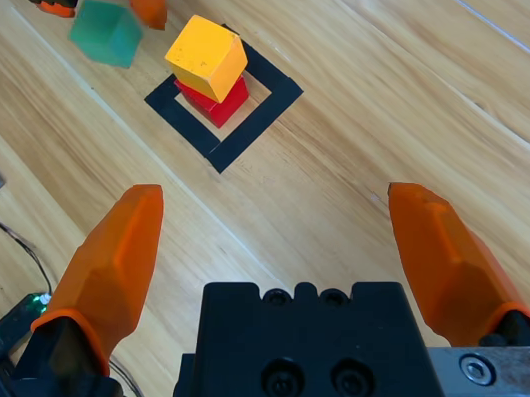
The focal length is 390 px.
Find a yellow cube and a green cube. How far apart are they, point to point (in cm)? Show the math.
Yellow cube: pixel (206, 57), depth ≈ 27.0 cm
Green cube: pixel (106, 32), depth ≈ 32.9 cm
Offset across the image ≈ 10.1 cm
Depth offset = 32.9 − 27.0 = 5.9 cm
Distance = √(offset across the image² + depth offset²) = √(10.1² + 5.9²) = 11.7 cm
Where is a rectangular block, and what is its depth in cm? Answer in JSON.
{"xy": [217, 112], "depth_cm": 32.1}
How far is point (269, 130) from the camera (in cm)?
33.8
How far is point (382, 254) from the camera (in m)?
0.306
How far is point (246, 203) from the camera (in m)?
0.326
